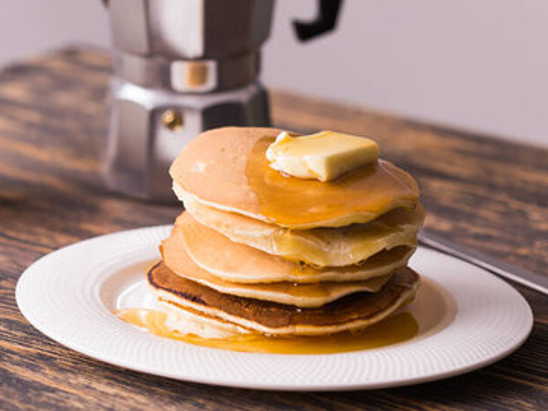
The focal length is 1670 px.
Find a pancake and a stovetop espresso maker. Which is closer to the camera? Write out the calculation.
Pancake: pixel (278, 311), depth: about 67.4 cm
Stovetop espresso maker: pixel (196, 15), depth: about 86.7 cm
Compare the depths: 67.4 < 86.7
Answer: pancake
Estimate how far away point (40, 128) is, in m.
1.018
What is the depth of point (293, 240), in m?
0.658
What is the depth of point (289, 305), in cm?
67.8
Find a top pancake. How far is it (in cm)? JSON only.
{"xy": [281, 194], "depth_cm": 66.6}
